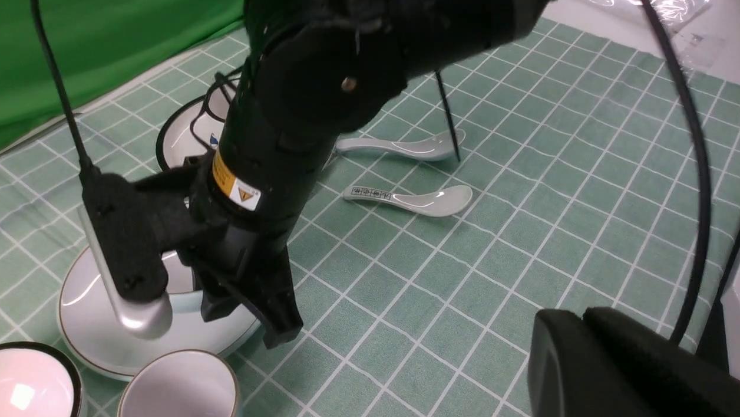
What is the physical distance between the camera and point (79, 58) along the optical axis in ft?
2.06

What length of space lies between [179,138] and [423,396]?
379mm

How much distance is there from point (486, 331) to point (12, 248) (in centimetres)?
44.2

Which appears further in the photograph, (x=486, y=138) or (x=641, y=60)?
(x=641, y=60)

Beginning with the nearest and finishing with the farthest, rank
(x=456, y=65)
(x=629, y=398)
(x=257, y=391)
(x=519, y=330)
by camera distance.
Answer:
1. (x=629, y=398)
2. (x=257, y=391)
3. (x=519, y=330)
4. (x=456, y=65)

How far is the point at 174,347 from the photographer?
426 millimetres

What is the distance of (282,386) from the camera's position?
41.7cm

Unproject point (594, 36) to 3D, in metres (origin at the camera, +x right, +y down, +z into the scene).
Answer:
(0.329, -0.251, 0.786)

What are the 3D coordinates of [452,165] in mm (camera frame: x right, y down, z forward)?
(92, -48, 595)

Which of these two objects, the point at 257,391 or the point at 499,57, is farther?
the point at 499,57

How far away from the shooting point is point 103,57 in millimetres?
653

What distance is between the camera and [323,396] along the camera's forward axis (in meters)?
0.41

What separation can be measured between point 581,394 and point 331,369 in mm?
361

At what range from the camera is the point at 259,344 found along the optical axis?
44.0 cm

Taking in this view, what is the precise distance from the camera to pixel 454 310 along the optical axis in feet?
1.54

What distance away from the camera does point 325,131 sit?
24.0cm

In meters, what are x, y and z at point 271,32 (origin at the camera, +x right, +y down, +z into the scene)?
(-0.039, -0.070, 0.213)

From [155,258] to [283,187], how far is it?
72 millimetres

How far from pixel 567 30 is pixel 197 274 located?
0.69 metres

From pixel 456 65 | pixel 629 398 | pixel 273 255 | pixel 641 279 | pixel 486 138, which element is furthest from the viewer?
pixel 456 65

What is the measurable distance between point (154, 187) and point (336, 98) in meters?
0.13

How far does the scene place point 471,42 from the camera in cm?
22.5
